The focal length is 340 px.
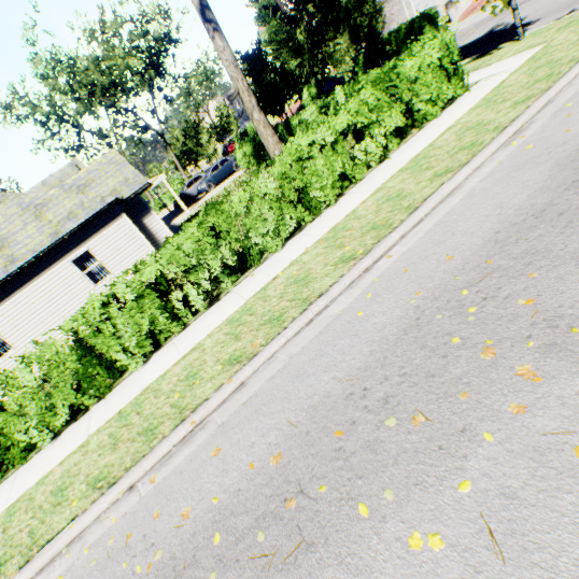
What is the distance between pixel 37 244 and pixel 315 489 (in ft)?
51.2

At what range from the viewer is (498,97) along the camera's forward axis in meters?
8.58

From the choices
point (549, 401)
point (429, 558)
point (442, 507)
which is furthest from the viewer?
point (549, 401)

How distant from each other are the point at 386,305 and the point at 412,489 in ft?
8.17

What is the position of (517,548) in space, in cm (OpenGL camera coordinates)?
(144, -164, -225)

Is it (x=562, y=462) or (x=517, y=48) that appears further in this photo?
(x=517, y=48)

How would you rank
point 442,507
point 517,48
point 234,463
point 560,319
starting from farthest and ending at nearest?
point 517,48 → point 234,463 → point 560,319 → point 442,507

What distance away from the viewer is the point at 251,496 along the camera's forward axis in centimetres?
355

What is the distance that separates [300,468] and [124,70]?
36818 millimetres

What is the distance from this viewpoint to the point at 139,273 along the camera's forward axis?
7389 mm

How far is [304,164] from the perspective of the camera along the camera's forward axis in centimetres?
855

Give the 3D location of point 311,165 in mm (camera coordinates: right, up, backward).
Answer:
(526, 3061, -8574)

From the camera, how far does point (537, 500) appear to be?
7.81 ft

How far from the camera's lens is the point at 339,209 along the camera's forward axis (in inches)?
336

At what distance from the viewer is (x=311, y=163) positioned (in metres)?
8.57

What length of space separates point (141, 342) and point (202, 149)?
113ft

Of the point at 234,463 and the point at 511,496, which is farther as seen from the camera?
the point at 234,463

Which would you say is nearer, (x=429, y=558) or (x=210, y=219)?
(x=429, y=558)

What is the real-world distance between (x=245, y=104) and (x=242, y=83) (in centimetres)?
76

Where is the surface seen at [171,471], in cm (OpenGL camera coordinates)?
(-158, -244, -450)

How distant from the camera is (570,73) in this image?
7.37 metres

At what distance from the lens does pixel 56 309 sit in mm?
14506

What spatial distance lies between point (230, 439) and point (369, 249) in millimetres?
3833
